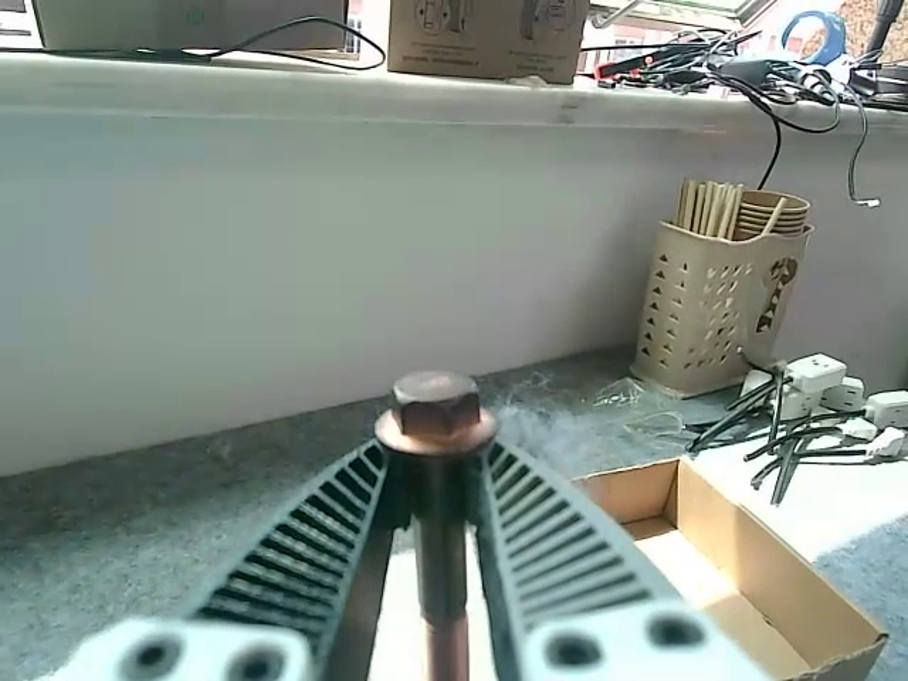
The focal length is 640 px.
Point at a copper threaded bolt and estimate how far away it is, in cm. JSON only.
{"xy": [436, 403], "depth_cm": 10.6}
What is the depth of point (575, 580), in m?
0.084
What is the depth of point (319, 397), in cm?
54.3
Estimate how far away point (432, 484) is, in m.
0.109
